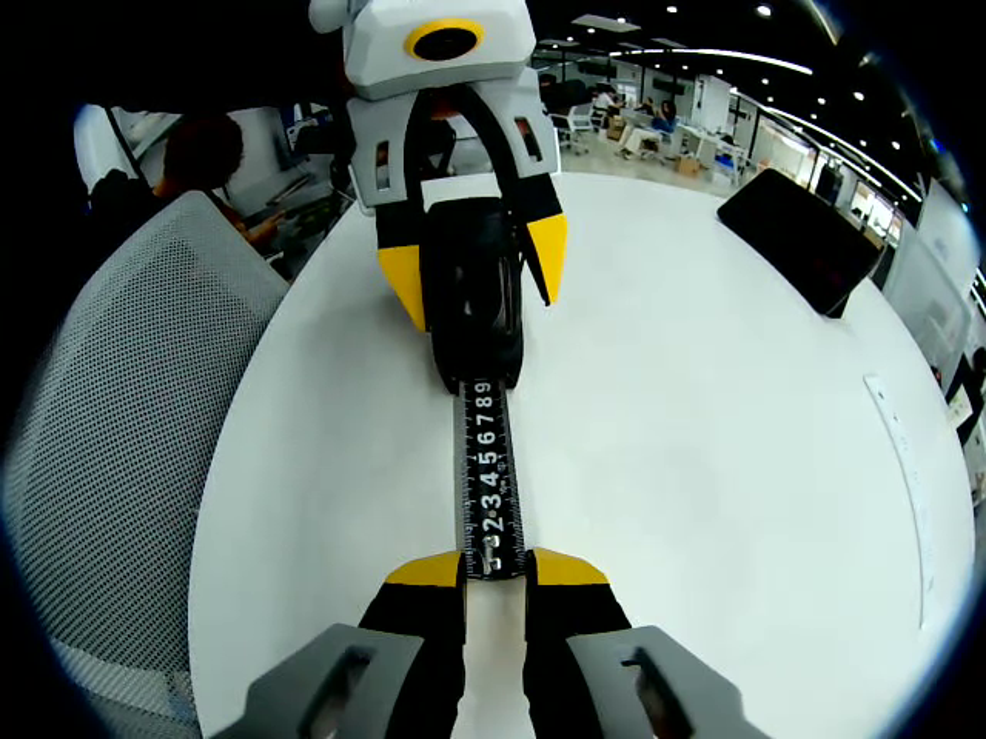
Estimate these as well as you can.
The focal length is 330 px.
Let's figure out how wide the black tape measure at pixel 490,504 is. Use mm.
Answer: 22 mm
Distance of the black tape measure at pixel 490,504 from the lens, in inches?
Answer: 5 in
